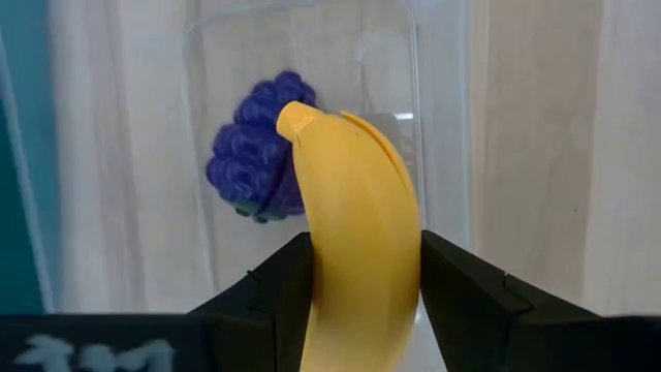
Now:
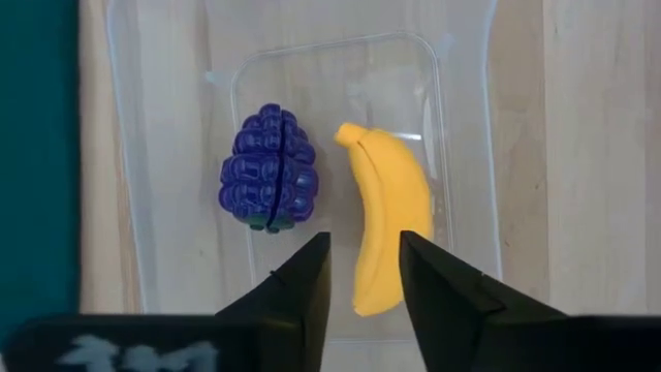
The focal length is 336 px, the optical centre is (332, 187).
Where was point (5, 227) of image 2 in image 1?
out of view
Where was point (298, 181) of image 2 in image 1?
hidden
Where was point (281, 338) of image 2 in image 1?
on the gripper
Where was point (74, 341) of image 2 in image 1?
on the gripper
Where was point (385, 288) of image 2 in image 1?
hidden
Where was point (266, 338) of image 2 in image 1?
on the gripper
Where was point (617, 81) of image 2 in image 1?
out of view
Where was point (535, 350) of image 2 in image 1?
on the gripper
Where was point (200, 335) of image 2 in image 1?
on the gripper
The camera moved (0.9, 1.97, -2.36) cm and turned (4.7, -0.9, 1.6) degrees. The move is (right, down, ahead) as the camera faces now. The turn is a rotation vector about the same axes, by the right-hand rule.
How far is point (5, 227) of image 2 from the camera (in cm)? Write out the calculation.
In image 1: out of view, so can't triangulate
Depth ≈ 21.4 cm
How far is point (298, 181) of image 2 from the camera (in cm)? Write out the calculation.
In image 1: hidden, so can't triangulate
Depth ≈ 15.6 cm
